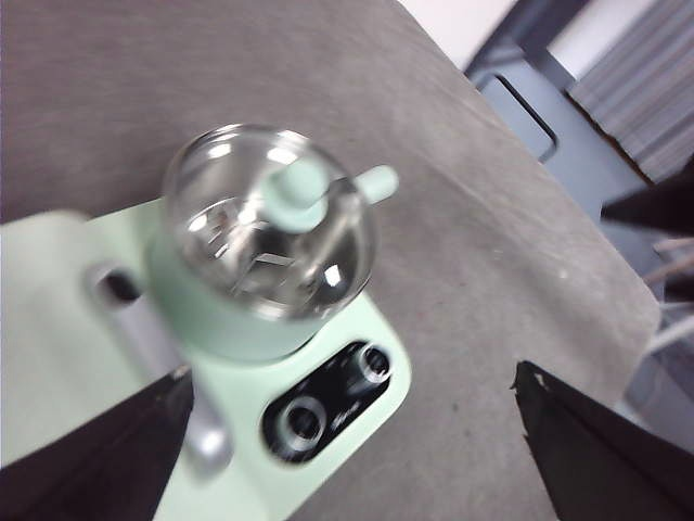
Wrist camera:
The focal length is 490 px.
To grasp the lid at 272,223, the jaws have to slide left.
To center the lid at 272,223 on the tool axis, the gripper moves 57 mm left and 21 mm down.
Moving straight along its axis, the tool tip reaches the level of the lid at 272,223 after 214 mm.
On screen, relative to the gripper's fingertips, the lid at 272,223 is higher.
